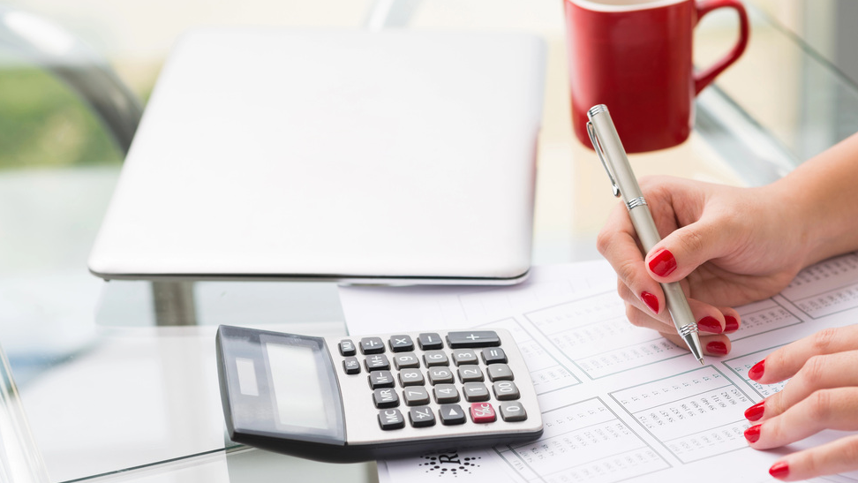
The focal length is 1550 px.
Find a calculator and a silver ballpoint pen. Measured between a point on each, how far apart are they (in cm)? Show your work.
Calculator: pixel (375, 391), depth ≈ 78.8 cm
Silver ballpoint pen: pixel (638, 214), depth ≈ 86.3 cm
Difference across the image ≈ 16.6 cm
Depth difference = 86.3 − 78.8 = 7.5 cm
Distance = √(difference across the image² + depth difference²) = √(16.6² + 7.5²) = 18.2 cm
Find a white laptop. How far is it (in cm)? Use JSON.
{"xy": [334, 159], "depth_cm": 98.7}
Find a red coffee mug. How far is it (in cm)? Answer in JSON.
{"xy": [640, 49], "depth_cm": 100.5}
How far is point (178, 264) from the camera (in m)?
0.915
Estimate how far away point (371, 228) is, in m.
0.930
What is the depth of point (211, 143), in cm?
100.6
